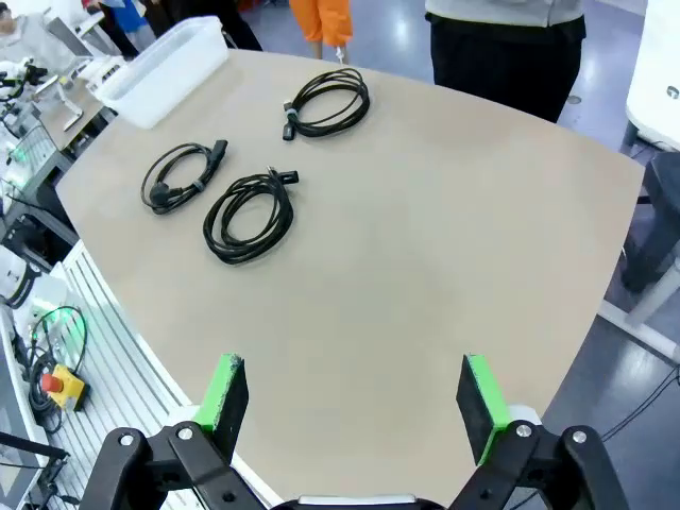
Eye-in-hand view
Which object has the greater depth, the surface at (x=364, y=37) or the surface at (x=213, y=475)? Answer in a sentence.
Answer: I'd go with the surface at (x=364, y=37).
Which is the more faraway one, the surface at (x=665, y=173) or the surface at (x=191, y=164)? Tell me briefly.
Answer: The surface at (x=665, y=173), I'd say.
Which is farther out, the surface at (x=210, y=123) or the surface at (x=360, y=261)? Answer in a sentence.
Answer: The surface at (x=210, y=123) is deeper.
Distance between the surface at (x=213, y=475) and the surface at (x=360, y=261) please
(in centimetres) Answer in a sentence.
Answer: I'd say 39.3 cm.
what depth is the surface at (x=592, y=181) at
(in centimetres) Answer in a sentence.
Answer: It's 41.9 cm away.
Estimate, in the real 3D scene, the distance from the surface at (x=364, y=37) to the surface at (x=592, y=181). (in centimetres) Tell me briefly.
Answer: 247.7 cm
